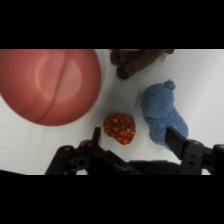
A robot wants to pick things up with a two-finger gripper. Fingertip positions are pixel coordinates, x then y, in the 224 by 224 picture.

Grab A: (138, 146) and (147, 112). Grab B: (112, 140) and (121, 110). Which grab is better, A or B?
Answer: B

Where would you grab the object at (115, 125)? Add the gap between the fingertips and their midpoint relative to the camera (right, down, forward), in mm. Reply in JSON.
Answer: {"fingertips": [[116, 145], [123, 109]], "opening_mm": 86, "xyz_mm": [17, 32, 272]}

